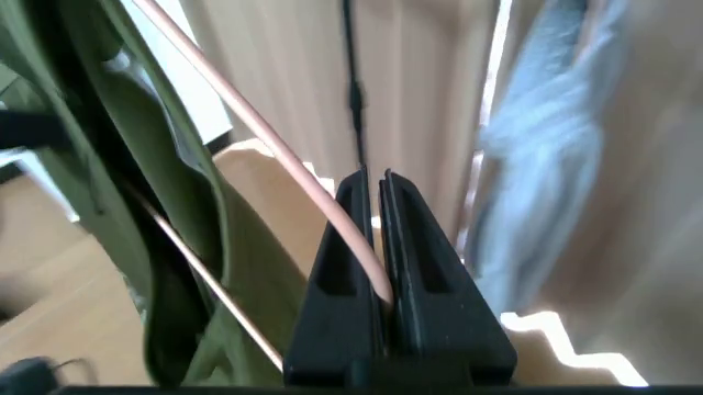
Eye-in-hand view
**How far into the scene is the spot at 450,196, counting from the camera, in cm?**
89.0

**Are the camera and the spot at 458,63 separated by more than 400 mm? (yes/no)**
yes

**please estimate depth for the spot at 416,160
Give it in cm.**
87.1

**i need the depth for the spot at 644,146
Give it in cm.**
53.0

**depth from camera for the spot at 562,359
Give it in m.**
0.954

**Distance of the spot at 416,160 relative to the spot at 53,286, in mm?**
1580

